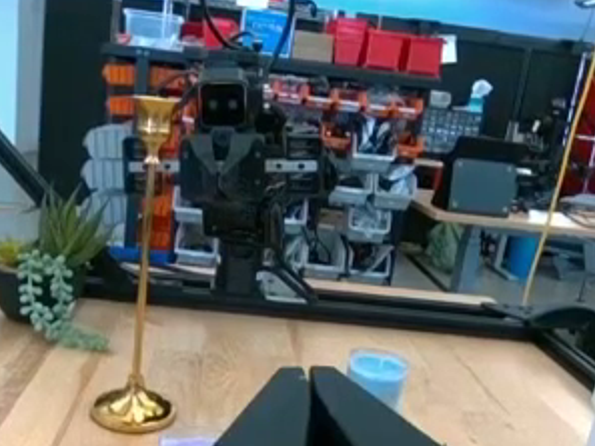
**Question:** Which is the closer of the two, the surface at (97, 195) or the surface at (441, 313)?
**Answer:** the surface at (441, 313)

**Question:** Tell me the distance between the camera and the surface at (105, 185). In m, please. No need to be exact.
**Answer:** 2.7 m

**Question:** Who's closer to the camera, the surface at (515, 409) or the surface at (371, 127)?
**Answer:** the surface at (515, 409)

